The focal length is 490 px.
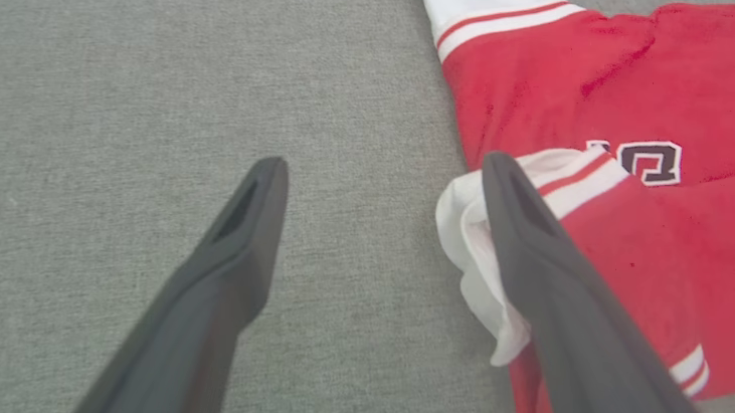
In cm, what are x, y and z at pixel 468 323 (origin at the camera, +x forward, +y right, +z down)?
(22.1, 4.4, 5.0)

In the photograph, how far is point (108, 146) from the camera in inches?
9.65

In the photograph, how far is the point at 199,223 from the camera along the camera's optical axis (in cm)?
23.1

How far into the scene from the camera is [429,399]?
210 mm

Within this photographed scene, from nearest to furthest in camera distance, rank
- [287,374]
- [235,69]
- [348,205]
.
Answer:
[287,374] → [348,205] → [235,69]

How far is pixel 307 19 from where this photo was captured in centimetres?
28.4

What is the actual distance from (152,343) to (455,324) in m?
0.167

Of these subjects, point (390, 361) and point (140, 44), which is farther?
point (140, 44)

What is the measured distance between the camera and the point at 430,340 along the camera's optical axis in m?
0.217

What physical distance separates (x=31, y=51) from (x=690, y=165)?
1.190 feet

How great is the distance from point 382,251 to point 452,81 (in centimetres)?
9.4

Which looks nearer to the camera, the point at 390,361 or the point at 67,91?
the point at 390,361

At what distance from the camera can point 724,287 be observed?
22.0 cm

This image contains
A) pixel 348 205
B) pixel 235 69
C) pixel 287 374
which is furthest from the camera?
pixel 235 69

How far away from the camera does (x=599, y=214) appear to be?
0.177m

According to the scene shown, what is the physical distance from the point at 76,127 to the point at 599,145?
261 mm

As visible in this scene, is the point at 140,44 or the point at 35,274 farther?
the point at 140,44

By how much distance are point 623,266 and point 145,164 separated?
0.213m

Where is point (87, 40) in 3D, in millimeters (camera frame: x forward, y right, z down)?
(272, -155, -92)

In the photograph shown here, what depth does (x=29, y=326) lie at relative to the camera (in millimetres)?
214

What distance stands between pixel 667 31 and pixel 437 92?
157mm

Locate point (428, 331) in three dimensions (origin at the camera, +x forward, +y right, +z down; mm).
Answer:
(219, 26, 53)

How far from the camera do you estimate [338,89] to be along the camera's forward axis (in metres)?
0.263
